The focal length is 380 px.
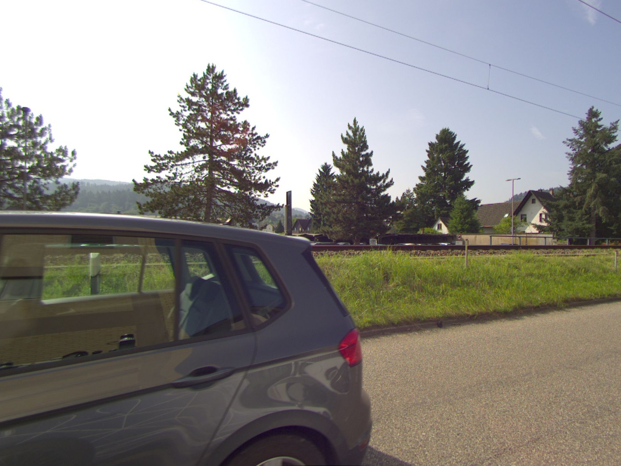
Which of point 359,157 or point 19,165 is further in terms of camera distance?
point 359,157

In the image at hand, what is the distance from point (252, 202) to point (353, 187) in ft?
27.2

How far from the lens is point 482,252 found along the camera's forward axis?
11079 mm

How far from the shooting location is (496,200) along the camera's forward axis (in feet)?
233

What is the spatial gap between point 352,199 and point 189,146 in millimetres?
13397

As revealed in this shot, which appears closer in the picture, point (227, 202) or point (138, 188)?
point (138, 188)

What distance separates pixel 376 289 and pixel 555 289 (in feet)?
27.9

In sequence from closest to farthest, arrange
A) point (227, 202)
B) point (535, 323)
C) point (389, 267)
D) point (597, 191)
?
point (389, 267), point (535, 323), point (227, 202), point (597, 191)

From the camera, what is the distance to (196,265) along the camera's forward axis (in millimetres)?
2060

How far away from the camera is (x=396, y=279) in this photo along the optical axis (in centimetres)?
218

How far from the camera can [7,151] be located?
63.6 feet

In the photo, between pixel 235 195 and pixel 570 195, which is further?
pixel 570 195

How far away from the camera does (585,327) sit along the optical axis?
6373 mm

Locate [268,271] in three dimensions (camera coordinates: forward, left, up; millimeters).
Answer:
(1810, 196, -174)

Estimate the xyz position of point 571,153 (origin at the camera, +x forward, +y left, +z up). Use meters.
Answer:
(50.14, -35.25, 10.31)

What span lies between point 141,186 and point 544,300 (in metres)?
21.3

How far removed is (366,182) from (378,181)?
3.21 ft

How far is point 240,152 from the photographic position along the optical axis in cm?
2401

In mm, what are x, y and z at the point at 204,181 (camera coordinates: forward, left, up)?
(21442, 5844, 2722)

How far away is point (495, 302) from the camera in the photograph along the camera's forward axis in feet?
24.5

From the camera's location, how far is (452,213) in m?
63.0

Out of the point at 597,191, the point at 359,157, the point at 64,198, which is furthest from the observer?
the point at 597,191

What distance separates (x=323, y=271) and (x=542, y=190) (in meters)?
72.2
